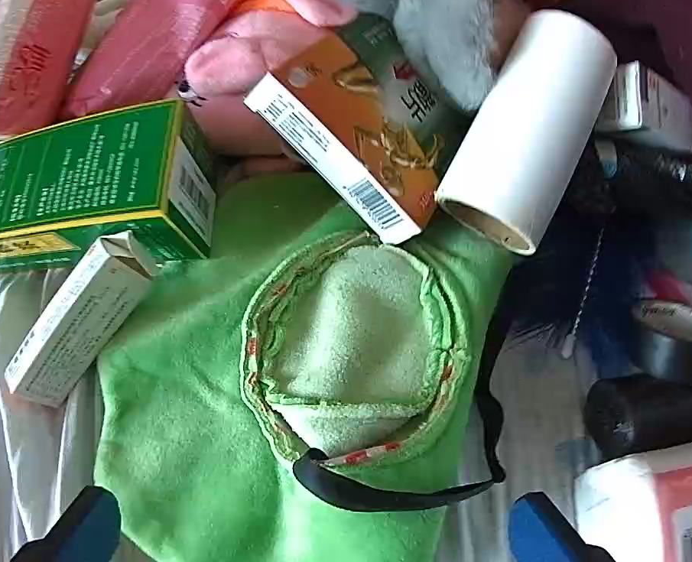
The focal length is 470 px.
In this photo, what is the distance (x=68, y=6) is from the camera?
0.603 feet

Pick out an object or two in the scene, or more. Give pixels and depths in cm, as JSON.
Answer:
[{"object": "white roll", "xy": [527, 131], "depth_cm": 15.9}, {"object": "green cloth", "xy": [233, 452], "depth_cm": 15.0}]

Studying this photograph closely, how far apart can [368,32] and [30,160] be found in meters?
0.16

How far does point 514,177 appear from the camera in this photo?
15.8cm

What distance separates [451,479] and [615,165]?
15.2 centimetres

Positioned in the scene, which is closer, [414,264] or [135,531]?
[135,531]

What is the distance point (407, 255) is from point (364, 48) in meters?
0.09

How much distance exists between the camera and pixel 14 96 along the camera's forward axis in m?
0.17

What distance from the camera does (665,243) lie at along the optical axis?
18.9 centimetres

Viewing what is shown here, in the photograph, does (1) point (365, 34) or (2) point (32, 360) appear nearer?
(2) point (32, 360)

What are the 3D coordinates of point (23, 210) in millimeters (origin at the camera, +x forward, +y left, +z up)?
(155, 127, 34)

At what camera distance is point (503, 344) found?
0.18 m

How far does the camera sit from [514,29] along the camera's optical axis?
0.18 m

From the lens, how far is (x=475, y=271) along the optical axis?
173mm

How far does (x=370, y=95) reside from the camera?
0.592ft

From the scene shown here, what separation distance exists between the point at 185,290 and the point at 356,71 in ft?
0.37

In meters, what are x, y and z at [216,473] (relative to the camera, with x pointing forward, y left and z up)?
(0.146, 0.044, -0.065)
